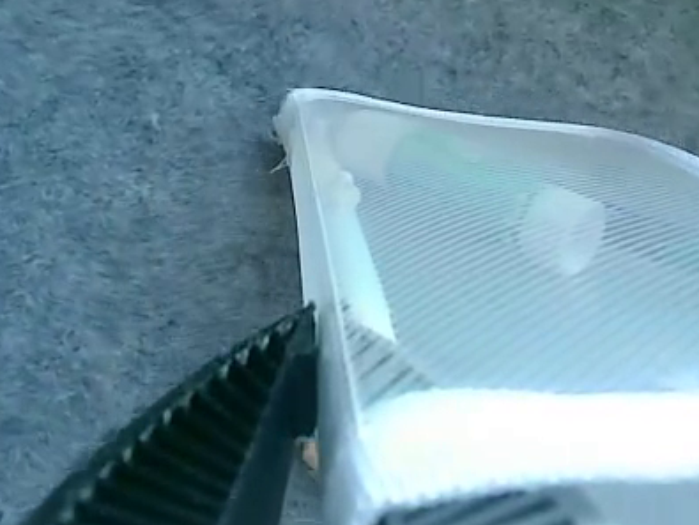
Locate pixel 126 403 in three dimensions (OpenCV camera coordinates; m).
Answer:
(-0.070, 0.044, 0.254)

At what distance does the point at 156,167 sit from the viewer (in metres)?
0.272

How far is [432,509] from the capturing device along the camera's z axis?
0.090m

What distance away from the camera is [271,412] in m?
0.114

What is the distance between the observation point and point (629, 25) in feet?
1.015

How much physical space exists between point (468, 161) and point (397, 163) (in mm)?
26

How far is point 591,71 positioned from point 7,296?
0.223 m

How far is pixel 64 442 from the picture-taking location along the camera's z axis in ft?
0.817

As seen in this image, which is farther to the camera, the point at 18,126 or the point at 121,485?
the point at 18,126

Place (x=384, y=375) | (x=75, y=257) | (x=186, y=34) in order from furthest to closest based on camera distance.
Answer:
(x=186, y=34)
(x=75, y=257)
(x=384, y=375)

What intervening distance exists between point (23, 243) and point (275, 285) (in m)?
0.083

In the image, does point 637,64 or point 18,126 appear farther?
point 637,64

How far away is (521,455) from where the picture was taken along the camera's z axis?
0.095m

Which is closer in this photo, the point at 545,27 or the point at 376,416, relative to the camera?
the point at 376,416

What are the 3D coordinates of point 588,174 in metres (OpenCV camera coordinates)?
(0.081, -0.030, 0.271)

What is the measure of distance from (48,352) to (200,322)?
0.048 metres

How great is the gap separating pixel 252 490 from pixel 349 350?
27mm

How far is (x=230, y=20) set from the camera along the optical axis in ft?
0.945

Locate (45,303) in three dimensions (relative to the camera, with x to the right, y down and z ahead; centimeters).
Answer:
(-9.7, 1.3, 25.7)

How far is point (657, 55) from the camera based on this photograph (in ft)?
1.011

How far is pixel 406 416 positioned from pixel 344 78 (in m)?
0.206

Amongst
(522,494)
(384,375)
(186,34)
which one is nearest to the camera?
(522,494)

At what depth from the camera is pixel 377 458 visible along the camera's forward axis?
95mm
